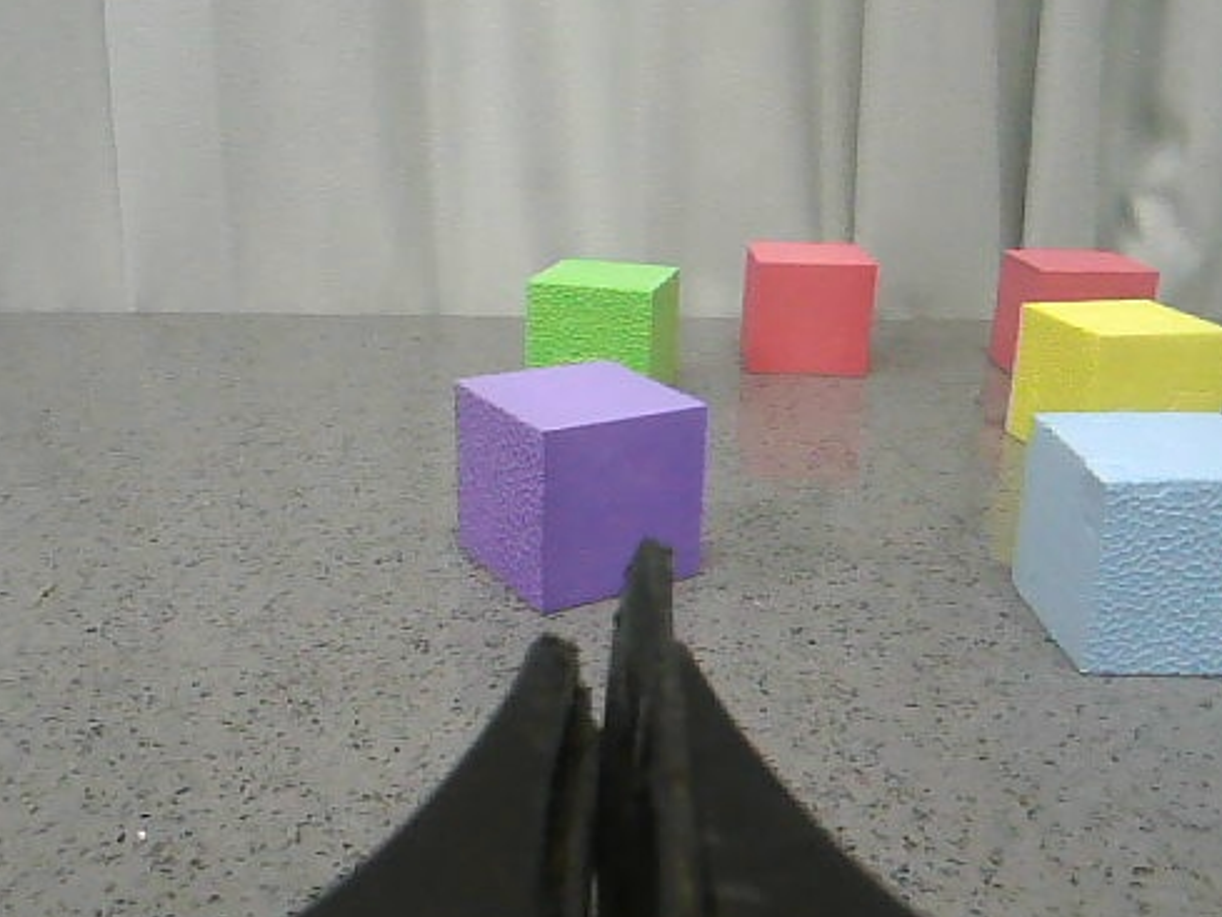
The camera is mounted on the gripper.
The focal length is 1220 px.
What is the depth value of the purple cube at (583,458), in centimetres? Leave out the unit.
36.2
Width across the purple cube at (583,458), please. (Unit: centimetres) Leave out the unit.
8.1
